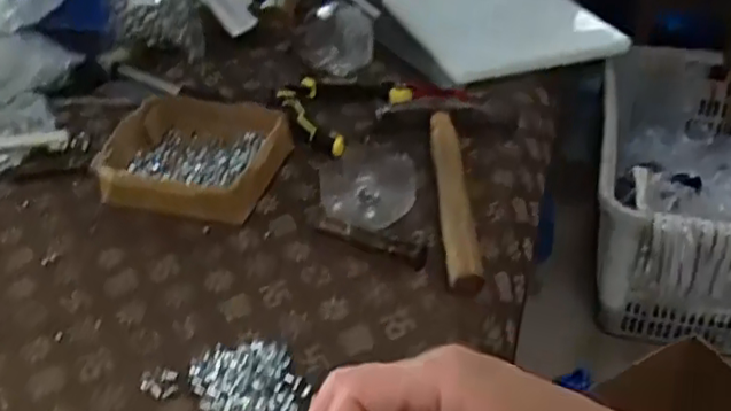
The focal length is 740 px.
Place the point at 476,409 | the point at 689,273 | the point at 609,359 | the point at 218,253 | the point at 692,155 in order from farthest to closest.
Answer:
the point at 692,155, the point at 609,359, the point at 689,273, the point at 218,253, the point at 476,409

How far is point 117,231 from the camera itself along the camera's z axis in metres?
0.594

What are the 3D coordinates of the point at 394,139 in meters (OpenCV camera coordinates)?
(0.026, -0.059, 0.665)

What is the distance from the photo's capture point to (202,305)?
52.3 cm

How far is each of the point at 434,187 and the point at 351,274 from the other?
10.4cm

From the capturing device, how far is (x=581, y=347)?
142.1cm

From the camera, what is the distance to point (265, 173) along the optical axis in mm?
605

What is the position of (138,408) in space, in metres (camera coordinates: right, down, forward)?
(-0.141, 0.126, 0.460)

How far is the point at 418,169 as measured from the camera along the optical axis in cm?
62.3

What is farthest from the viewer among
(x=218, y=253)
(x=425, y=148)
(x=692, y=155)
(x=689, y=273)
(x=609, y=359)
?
(x=692, y=155)

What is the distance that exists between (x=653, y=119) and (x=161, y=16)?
1.242 metres

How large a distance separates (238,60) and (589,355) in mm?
942

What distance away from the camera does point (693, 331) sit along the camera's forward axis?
1371 millimetres

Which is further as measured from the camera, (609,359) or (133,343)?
(609,359)

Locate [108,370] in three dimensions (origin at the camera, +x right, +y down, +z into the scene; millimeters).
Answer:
(-169, 109, 488)

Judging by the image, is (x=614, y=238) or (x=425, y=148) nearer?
(x=425, y=148)

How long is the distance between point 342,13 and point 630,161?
1222 millimetres

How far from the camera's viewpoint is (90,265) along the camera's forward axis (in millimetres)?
557

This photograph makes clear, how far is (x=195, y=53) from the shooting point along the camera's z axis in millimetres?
815

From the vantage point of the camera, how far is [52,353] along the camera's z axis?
498mm

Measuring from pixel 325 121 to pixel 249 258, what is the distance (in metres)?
0.197

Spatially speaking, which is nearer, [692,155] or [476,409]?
[476,409]

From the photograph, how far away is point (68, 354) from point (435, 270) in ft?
0.848
